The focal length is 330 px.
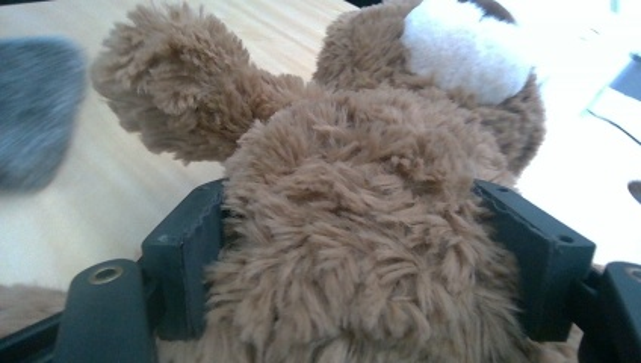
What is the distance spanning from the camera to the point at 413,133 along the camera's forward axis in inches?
3.32

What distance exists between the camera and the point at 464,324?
0.071 m

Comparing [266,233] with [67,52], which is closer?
[266,233]

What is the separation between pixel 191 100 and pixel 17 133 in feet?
0.468

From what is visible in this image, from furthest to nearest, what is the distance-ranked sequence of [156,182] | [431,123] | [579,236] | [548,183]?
[548,183], [156,182], [431,123], [579,236]

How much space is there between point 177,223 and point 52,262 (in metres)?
0.135

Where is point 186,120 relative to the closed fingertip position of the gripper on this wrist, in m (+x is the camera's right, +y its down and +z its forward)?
(-0.057, -0.029, 0.006)

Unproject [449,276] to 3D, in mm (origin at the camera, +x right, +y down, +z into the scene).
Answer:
(28, 21, 72)

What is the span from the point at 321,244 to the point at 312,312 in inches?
0.57

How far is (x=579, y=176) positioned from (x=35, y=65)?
43.2cm

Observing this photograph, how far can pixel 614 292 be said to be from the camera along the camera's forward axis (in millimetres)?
58

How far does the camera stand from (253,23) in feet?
1.255

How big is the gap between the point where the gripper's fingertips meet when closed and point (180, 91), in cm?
6.8

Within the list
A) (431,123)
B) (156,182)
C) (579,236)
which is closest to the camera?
(579,236)

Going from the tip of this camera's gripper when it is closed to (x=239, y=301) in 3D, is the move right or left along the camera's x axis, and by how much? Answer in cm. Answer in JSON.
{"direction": "left", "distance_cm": 2.7}

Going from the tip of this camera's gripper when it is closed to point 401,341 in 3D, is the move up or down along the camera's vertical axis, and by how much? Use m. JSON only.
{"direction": "down", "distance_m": 0.027}

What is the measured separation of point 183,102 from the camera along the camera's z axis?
0.114 m

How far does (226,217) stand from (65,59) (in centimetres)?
24.1

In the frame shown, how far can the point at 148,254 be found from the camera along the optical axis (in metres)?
0.064

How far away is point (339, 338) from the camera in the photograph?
69 mm

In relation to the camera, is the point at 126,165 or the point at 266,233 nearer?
the point at 266,233

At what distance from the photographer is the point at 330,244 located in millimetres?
74

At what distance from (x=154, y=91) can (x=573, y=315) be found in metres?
0.129

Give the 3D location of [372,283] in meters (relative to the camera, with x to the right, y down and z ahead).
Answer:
(0.011, 0.022, 0.071)

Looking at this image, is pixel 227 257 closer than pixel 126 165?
Yes

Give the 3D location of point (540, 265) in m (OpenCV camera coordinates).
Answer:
(0.046, 0.017, 0.067)

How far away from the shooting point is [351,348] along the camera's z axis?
0.069 m
